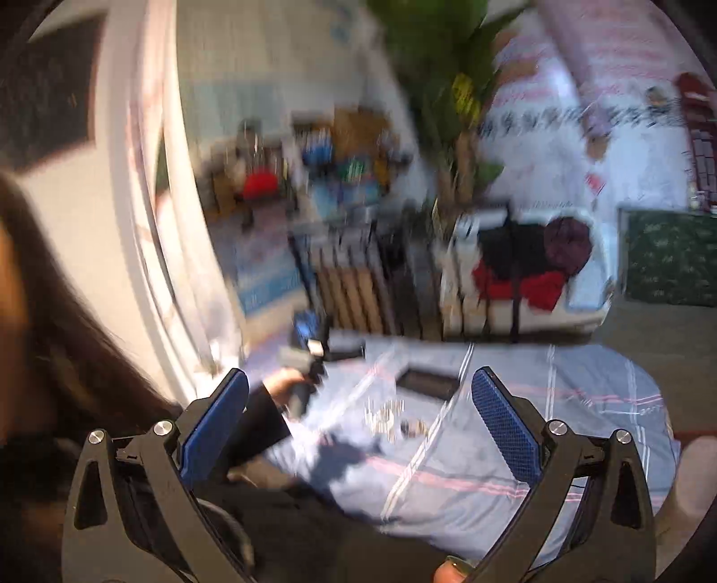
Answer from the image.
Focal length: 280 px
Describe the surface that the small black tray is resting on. It rests on a light blue cloth with white and pink stripes.
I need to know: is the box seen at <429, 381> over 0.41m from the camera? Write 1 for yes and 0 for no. 1
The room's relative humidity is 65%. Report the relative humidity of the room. 65%
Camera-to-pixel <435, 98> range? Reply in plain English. Pixel <435, 98> sits 1.63m from the camera.
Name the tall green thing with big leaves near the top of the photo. a leafy plant
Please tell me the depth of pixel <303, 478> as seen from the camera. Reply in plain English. Pixel <303, 478> sits 0.58m from the camera.
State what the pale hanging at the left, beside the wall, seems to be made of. It seems to be made of fabric, like a curtain.
